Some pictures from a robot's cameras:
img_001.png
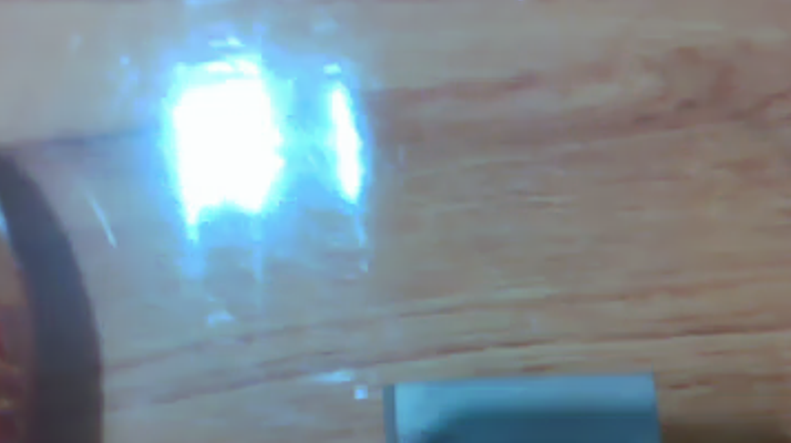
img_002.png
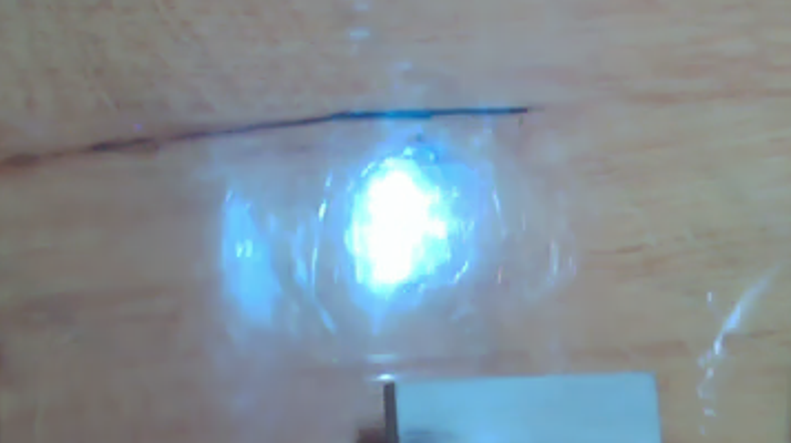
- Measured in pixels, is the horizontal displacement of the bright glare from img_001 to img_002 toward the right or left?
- right
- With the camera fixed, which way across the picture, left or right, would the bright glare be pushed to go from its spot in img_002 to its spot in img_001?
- left
